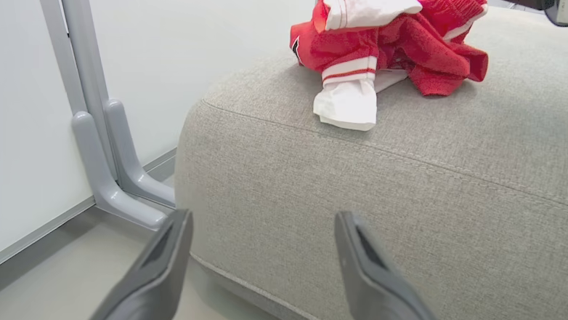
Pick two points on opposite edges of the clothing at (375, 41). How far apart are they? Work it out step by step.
True span: about 16.7 cm
Endpoints: (290, 41), (462, 41)
Span in pixels = 462 - 290 = 172 px
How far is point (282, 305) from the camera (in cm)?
44.0
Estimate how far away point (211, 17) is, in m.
0.82
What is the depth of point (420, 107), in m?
0.34
